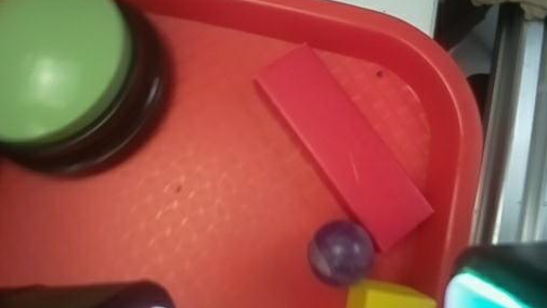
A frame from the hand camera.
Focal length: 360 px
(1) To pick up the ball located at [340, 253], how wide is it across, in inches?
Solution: 1.0
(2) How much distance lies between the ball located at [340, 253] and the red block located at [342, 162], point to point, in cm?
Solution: 3.8
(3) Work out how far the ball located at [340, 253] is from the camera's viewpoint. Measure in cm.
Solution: 13.5
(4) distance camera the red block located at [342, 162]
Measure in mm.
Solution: 150
